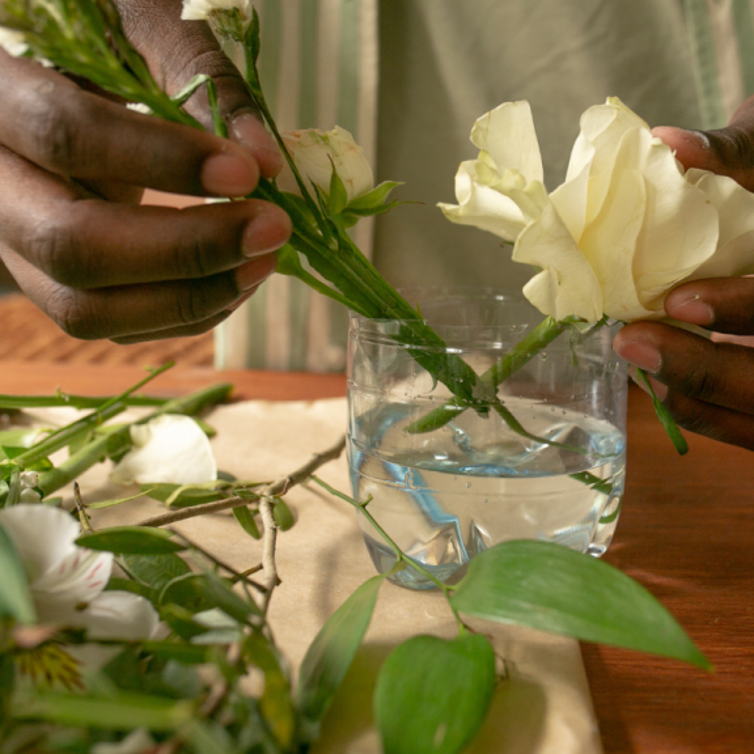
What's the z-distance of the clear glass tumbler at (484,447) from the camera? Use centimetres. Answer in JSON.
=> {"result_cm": 34.0}
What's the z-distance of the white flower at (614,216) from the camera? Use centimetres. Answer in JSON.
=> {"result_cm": 29.7}
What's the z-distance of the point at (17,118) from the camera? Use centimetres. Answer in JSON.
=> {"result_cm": 31.1}
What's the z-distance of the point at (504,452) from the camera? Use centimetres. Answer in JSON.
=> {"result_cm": 34.0}
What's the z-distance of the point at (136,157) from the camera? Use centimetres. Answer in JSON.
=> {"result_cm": 29.6}
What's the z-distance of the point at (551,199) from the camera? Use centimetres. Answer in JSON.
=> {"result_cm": 29.2}
